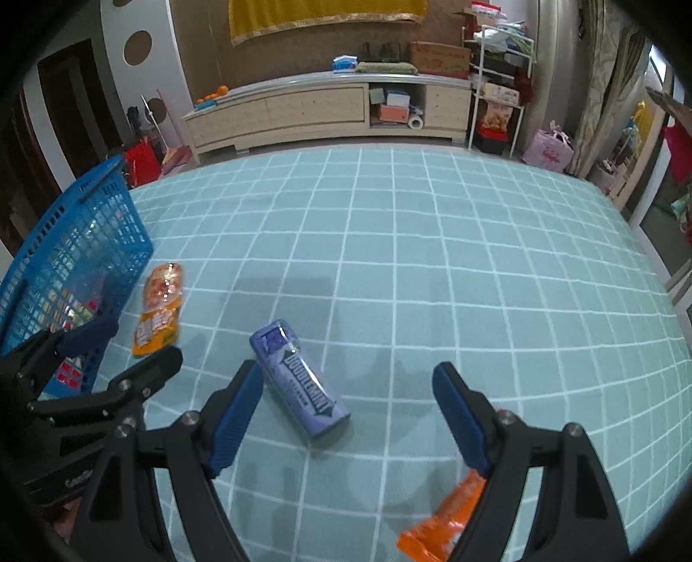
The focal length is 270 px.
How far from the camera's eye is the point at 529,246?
21.7 centimetres

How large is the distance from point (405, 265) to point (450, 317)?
0.058 metres

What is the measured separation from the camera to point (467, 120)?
1152 millimetres

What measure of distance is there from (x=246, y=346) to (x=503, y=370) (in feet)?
0.597

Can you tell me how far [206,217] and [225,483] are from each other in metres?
0.280

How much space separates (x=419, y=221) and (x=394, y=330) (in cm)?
12.1

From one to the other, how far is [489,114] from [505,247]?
140.8cm

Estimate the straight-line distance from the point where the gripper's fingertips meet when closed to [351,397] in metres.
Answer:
0.037

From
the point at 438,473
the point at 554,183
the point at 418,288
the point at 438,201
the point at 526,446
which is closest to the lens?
the point at 526,446

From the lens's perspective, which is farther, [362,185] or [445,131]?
[445,131]

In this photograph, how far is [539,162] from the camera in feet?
3.556

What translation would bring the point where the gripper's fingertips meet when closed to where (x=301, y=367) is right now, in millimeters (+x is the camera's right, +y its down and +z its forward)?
(-28, 6, 18)

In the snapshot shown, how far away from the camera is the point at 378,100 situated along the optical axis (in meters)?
1.150

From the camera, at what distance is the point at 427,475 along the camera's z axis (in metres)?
0.121

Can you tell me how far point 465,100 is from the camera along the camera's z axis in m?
1.050

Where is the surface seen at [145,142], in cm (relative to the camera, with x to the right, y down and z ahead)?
(-140.1, -105.4, 120.6)

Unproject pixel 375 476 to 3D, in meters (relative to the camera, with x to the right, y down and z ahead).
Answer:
(0.016, 0.104, 0.125)

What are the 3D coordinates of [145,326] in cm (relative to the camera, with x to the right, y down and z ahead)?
(-18.3, 3.0, 18.9)

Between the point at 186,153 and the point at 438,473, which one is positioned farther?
the point at 186,153

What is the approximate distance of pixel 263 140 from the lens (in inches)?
51.13

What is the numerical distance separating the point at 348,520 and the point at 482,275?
0.204 meters

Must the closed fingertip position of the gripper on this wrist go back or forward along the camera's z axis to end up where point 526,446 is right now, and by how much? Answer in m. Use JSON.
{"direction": "back", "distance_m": 0.076}

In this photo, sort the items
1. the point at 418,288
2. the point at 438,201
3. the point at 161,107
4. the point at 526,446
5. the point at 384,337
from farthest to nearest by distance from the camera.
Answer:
the point at 161,107
the point at 438,201
the point at 418,288
the point at 384,337
the point at 526,446

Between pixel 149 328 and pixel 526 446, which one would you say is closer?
pixel 526 446

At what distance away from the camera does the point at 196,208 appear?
0.297 metres

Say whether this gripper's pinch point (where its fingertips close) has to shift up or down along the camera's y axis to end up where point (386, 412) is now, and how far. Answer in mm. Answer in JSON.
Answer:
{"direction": "down", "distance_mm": 35}

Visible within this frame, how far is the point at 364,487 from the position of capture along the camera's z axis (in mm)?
121
